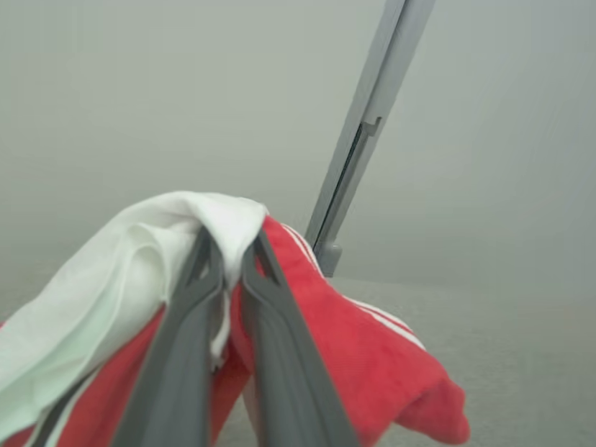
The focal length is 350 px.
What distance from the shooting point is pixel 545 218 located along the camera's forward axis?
833mm

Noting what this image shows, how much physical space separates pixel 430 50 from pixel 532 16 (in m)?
0.175

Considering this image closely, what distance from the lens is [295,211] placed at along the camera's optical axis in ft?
2.214

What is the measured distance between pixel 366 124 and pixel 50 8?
50.8cm

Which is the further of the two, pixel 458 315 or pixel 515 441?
pixel 458 315

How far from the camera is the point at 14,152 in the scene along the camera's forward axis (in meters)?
0.484

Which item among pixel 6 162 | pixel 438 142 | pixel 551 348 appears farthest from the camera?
pixel 438 142

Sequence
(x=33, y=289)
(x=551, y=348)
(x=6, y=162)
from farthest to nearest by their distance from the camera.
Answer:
(x=6, y=162) → (x=551, y=348) → (x=33, y=289)

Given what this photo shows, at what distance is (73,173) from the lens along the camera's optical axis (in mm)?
527

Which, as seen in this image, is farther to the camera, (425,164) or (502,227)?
(502,227)

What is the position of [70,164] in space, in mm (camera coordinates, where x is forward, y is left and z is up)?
(518, 369, 96)

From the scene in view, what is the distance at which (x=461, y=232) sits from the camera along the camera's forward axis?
2.641 ft

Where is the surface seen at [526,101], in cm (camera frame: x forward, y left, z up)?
(67.5, -40.2, 21.8)

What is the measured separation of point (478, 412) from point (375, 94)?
0.465 m

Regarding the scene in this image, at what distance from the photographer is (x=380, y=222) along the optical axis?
745mm

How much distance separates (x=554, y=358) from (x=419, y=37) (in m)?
0.462

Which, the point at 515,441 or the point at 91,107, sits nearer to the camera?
the point at 515,441

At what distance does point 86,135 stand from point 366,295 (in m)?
0.467

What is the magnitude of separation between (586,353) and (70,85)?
730 mm

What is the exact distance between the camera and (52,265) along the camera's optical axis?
1.012 feet

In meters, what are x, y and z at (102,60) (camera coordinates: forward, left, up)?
(0.455, 0.277, 0.235)

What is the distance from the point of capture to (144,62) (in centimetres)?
47.3

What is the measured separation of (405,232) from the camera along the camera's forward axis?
2.543 feet
